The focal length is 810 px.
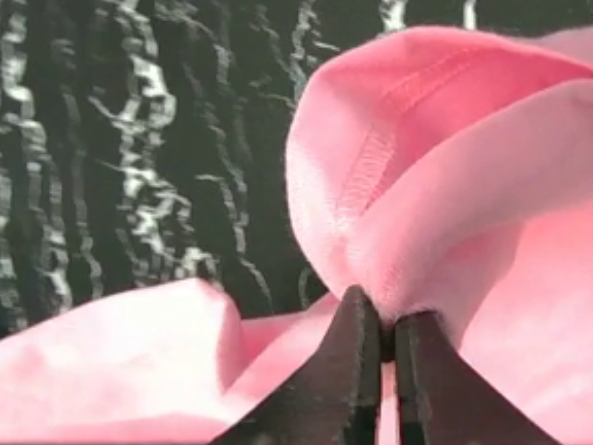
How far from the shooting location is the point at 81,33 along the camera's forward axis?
2.083 feet

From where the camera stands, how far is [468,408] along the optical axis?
89 mm

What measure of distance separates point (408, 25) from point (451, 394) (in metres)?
0.37

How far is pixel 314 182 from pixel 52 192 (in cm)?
50.9

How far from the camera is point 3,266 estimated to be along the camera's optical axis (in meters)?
0.66

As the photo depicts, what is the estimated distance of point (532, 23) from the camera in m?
0.39

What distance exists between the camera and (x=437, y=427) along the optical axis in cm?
8.4

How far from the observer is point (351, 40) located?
0.46 metres

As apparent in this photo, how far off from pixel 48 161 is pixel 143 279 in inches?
5.96

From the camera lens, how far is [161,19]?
576 millimetres

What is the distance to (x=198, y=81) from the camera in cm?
54.0

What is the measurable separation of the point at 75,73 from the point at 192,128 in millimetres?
147

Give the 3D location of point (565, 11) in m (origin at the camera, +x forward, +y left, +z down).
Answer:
(0.376, -0.130, -0.102)

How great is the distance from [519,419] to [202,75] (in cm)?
47.5

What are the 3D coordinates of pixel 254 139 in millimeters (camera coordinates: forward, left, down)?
(500, 25, -51)

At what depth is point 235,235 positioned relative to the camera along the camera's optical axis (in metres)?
0.50

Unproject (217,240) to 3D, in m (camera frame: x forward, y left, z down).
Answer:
(0.507, 0.047, 0.011)
